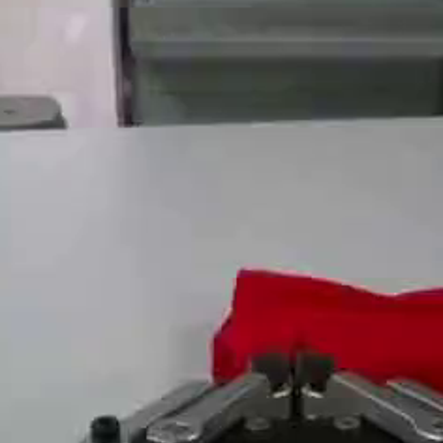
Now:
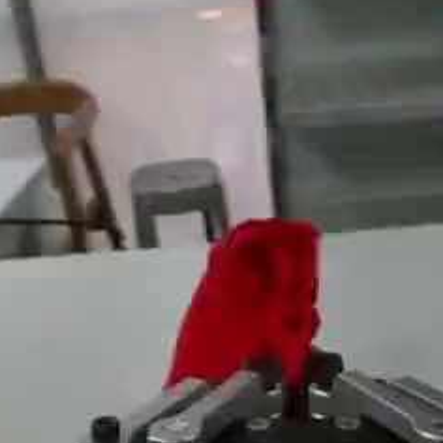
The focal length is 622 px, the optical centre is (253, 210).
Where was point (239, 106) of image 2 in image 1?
[84, 42]
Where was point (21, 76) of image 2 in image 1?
out of view
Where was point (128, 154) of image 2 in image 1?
out of view
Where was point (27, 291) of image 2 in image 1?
out of view
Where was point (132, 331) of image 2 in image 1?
out of view
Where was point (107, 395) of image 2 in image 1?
out of view
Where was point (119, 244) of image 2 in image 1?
out of view
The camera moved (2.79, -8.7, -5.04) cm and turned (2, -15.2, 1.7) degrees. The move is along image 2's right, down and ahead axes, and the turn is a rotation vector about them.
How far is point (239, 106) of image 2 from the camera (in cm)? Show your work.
Match in image 1: (84, 42)
Lens distortion: small
With the camera's turn undone = (84, 42) rotated by (-2, 15.2, -1.7) degrees = (249, 73)
Disparity in y = 73 - 106 = -33 px
Pixels from centre = 73 - 210 = -137 px
Depth = (focal length × move down - pixels from centre × move ahead) / disparity = (622 × (-8.7) - (-137) × (-5.04)) / (-33) = (-5411.4 - 690.48) / (-33) = -6101.88 / (-33) = 184.9 cm
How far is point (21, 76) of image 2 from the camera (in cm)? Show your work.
Match in image 1: out of view, so can't triangulate
Estimated depth ≈ 186.8 cm
